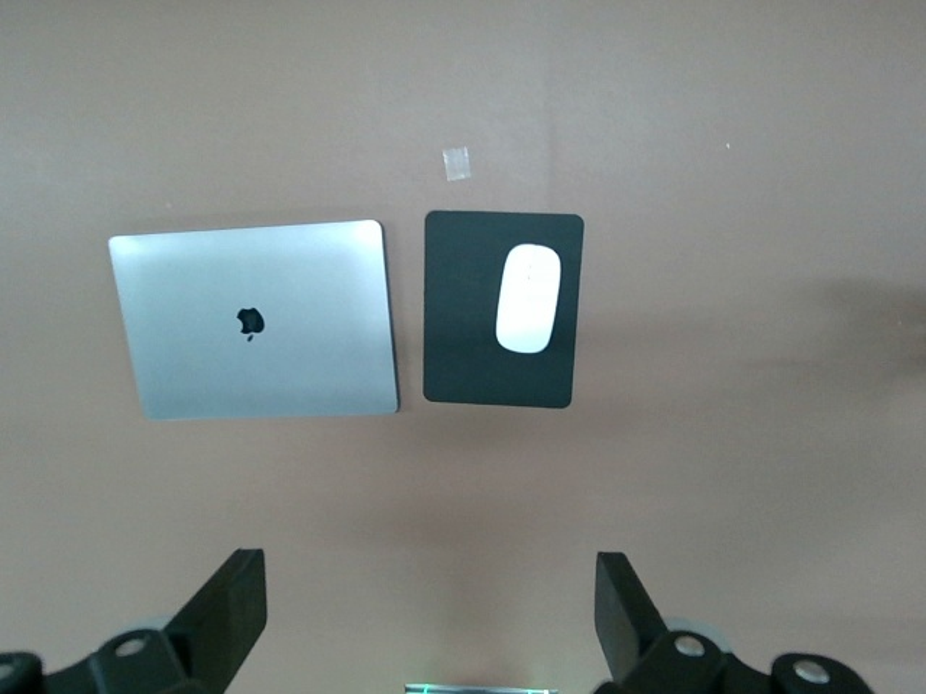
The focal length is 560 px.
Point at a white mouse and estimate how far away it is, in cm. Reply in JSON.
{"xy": [528, 292], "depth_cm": 59.5}
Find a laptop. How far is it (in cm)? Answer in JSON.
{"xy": [262, 321], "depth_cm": 61.7}
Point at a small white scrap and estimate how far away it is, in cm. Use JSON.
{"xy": [455, 158], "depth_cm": 56.9}
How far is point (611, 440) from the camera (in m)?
0.626
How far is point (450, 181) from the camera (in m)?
0.575
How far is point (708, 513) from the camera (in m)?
0.637
